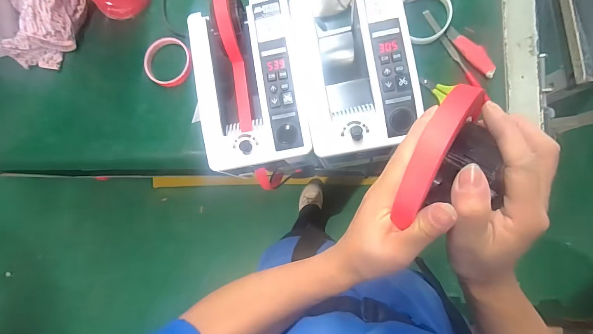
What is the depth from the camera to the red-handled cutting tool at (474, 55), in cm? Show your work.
Opposite edges: (448, 29), (494, 72)
True size across the line of sight ≈ 9.9 cm
Size in the image = √((494 - 448)² + (72 - 29)²) = 63 px
Focal length ≈ 310 px
Distance from the camera = focal length × true size / size in the image = 310 × 9.9 / 63 = 48.7 cm
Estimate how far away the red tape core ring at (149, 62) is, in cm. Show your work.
Opposite edges: (167, 37), (167, 87)
True size across the line of sight ≈ 9.0 cm
Size in the image = 87 - 37 = 50 px
Distance from the camera = focal length × true size / size in the image = 310 × 9.0 / 50 = 55.8 cm
